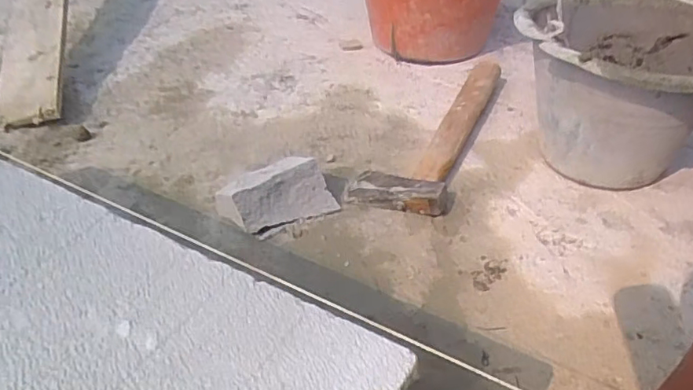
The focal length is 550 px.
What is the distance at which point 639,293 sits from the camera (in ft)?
1.671

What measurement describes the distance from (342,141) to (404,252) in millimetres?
224

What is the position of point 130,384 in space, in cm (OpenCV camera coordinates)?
(-7.8, 6.9, 20.4)

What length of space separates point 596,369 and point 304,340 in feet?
1.125

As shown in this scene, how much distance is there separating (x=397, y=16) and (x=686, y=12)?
395 millimetres

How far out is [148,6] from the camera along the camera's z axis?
112.9cm

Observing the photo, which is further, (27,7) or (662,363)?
(27,7)

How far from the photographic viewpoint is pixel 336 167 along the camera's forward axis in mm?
699

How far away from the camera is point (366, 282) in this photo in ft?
1.777

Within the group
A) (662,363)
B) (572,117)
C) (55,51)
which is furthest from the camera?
(55,51)

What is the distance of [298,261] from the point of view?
1.874ft

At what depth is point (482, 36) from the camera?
89.8 centimetres

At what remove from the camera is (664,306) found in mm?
496

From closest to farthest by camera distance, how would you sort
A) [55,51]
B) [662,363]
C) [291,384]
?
[291,384] → [662,363] → [55,51]

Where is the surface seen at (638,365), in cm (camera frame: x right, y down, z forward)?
(25.5, 14.8, 45.0)

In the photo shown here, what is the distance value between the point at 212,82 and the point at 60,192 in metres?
0.618

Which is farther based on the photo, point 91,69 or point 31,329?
point 91,69

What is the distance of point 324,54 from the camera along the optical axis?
93.4 centimetres

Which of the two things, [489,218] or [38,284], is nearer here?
[38,284]

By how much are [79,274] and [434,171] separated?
447 mm

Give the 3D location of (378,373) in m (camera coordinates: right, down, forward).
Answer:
(0.012, 0.065, 0.198)

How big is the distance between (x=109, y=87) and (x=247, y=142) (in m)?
0.269

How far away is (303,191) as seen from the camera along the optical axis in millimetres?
617
